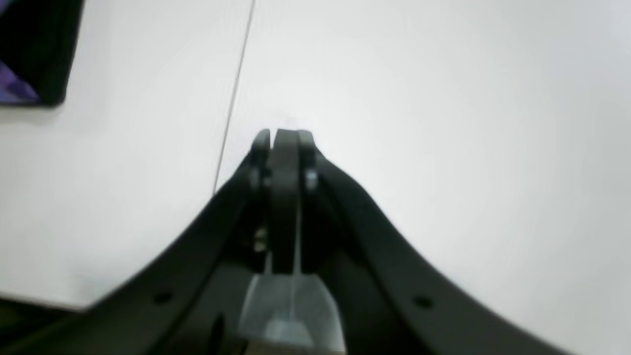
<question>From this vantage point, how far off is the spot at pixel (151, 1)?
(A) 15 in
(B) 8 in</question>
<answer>(B) 8 in</answer>
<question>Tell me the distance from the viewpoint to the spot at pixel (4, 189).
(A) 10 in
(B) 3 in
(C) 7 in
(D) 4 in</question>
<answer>(C) 7 in</answer>
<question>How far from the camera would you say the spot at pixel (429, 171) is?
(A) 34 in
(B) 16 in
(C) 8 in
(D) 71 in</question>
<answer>(C) 8 in</answer>
